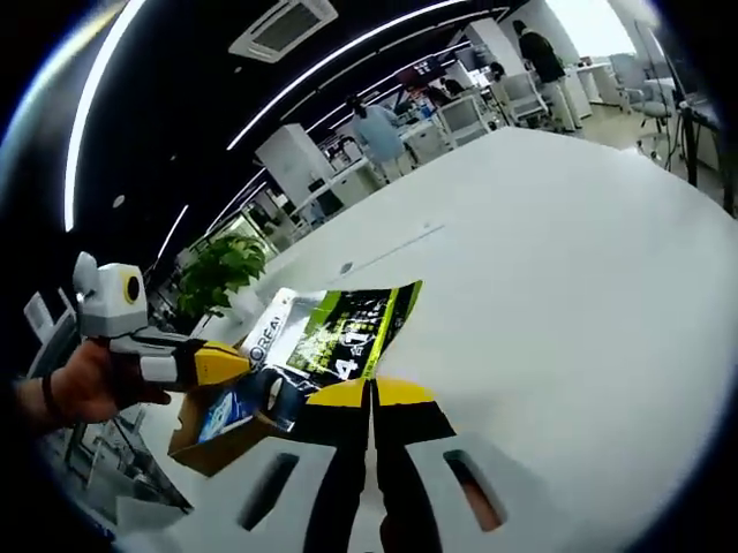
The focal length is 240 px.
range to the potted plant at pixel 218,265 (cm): 65.2
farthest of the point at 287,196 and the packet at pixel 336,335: point at 287,196
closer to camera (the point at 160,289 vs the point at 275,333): point at 275,333
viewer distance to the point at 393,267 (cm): 44.2
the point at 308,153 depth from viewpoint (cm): 491.4
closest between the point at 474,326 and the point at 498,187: point at 474,326
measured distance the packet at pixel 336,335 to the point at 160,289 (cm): 693.2
